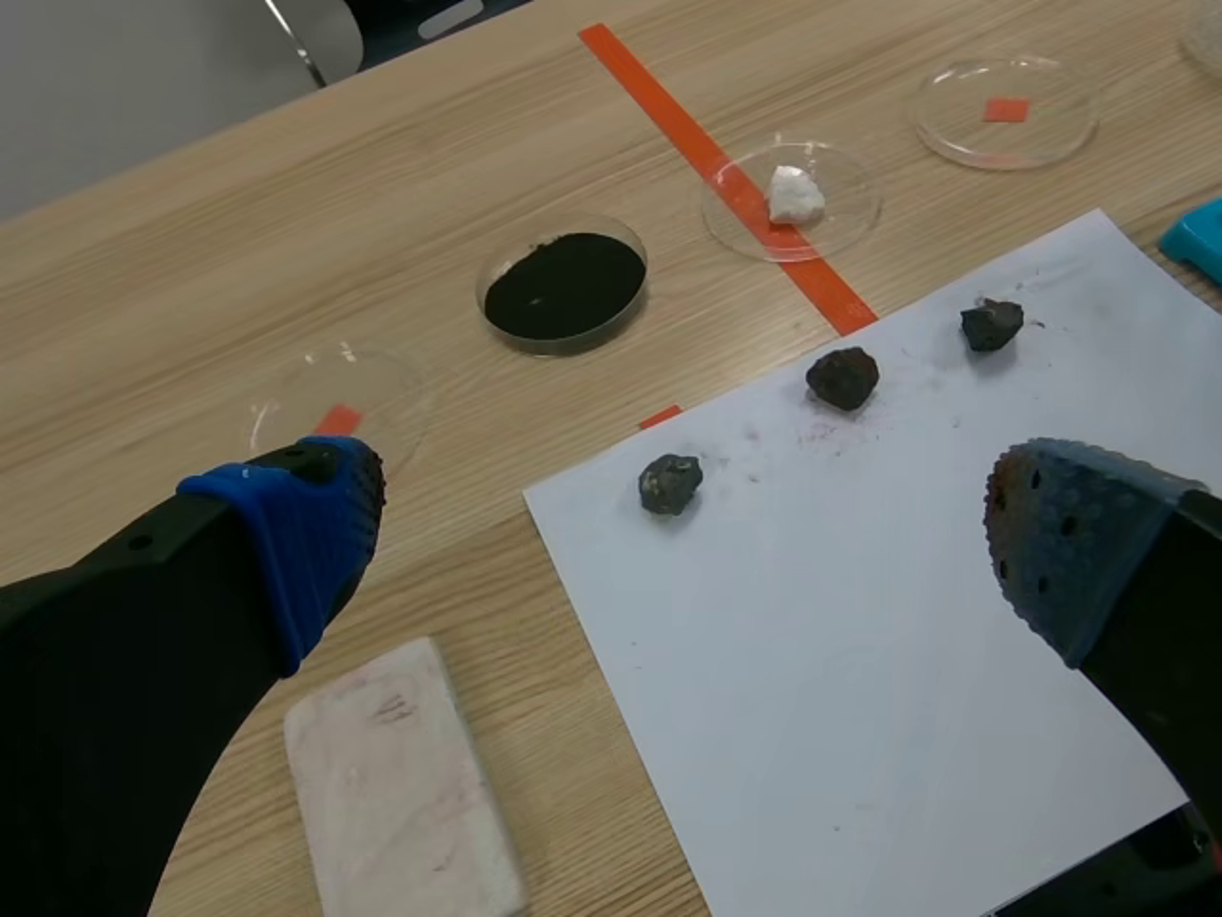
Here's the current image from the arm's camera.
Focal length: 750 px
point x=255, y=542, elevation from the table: 204 mm
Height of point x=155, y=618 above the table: 213 mm
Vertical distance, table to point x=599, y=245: 0 mm
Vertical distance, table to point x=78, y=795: 213 mm
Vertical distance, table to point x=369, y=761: 15 mm
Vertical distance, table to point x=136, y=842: 204 mm
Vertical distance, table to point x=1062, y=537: 183 mm
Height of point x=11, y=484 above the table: 0 mm
